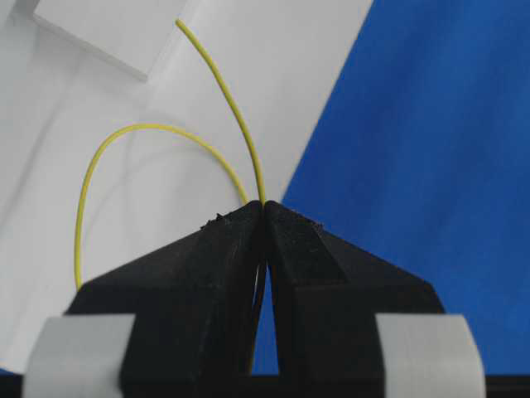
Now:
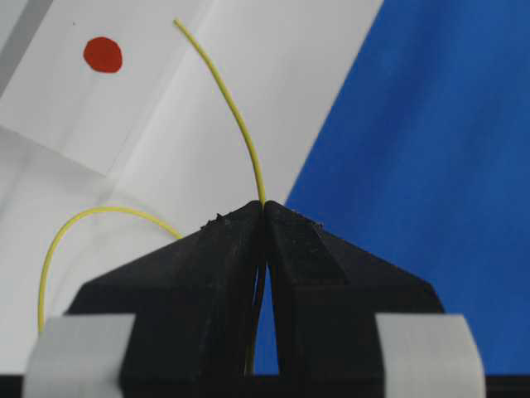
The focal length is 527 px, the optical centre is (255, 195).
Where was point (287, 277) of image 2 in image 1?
on the gripper
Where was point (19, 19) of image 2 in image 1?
out of view
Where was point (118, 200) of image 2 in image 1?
[157, 117]
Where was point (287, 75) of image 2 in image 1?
out of view
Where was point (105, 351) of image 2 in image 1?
on the gripper
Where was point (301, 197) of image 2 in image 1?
[331, 123]
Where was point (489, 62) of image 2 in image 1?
out of view
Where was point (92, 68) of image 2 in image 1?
out of view
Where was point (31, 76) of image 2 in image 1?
out of view
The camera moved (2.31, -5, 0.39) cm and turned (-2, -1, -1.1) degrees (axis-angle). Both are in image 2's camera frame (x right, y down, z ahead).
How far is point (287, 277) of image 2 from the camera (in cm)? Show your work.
In image 1: it moves with the camera, so can't triangulate
Depth by eye ≈ 9.0 cm
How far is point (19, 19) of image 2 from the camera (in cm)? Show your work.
In image 1: out of view, so can't triangulate
Depth by eye ≈ 24.0 cm
